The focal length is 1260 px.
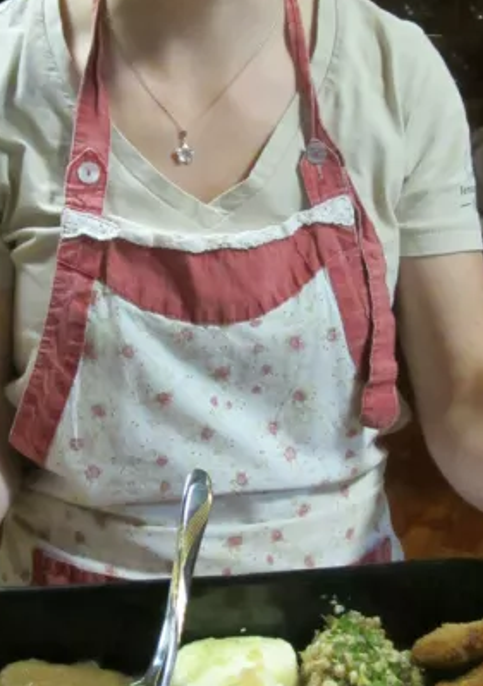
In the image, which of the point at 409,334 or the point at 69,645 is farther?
the point at 409,334

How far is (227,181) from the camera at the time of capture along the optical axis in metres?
0.91

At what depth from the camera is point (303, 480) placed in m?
0.91

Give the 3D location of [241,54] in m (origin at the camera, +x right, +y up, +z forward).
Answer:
(0.00, 0.21, 0.92)

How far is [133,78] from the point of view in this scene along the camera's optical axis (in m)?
0.91

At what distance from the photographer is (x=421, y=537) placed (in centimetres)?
277

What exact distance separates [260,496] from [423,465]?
2.24 m

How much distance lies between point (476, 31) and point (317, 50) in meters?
2.91

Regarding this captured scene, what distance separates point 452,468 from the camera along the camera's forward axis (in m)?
0.96

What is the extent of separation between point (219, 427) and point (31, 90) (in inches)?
10.6

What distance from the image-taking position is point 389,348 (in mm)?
923

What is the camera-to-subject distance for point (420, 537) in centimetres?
277

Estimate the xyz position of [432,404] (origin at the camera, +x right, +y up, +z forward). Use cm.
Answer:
(14, -5, 96)

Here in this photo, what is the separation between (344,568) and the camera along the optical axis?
2.71 ft

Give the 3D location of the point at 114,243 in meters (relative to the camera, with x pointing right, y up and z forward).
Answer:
(-0.09, 0.07, 0.87)

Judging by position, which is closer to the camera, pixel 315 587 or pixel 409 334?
pixel 315 587

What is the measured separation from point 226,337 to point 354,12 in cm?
27

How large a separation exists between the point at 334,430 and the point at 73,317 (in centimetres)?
21

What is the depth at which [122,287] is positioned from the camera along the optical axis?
2.84 ft

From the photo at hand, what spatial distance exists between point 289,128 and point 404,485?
2173 millimetres
